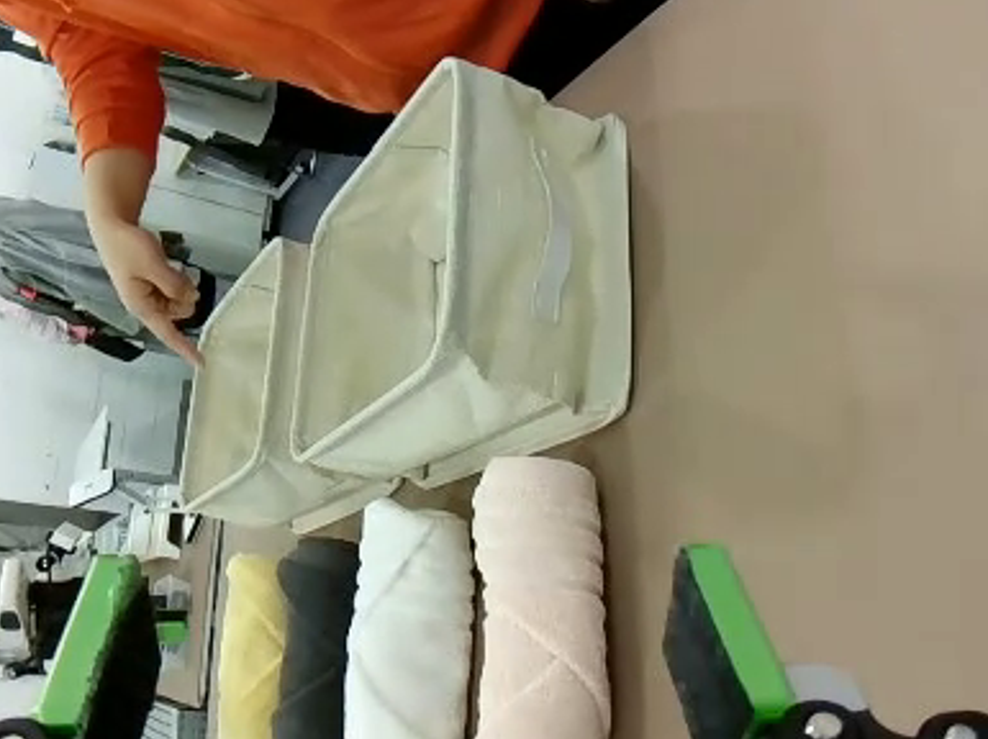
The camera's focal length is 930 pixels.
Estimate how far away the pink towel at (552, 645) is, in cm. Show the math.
True size: about 6.7 cm
Opposite edges: (487, 644), (605, 646)
Apparent size = sqrt((605 - 487)^2 + (646 - 644)^2) = 118 px
Distance = focal length * true size / apparent size = 930 * 6.7 / 118 = 52.8 cm
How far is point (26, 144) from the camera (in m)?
5.004
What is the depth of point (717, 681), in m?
0.113
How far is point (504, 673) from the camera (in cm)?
49.5
